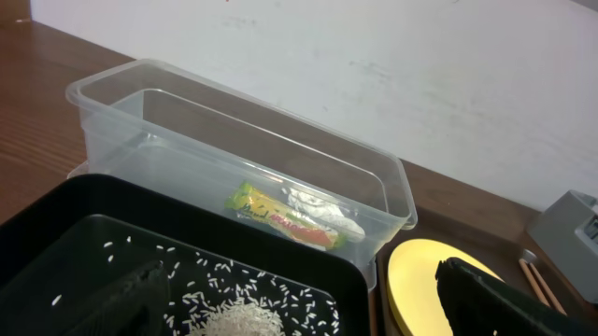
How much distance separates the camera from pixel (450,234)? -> Approximately 17.8 inches.
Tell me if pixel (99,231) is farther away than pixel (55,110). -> No.
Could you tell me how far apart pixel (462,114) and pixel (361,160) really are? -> Approximately 12.7 inches.
